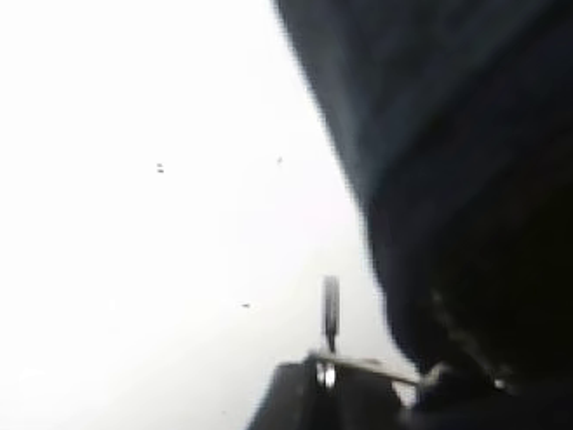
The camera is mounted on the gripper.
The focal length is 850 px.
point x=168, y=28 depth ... 25.2 cm.
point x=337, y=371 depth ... 11.1 cm.
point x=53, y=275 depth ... 22.9 cm.
